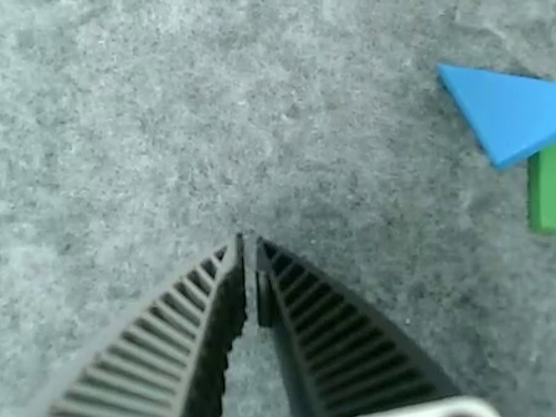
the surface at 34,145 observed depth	14.9 cm
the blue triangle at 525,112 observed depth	13.3 cm
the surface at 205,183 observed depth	14.6 cm
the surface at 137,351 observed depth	9.3 cm
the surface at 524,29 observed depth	15.1 cm
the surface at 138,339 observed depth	9.7 cm
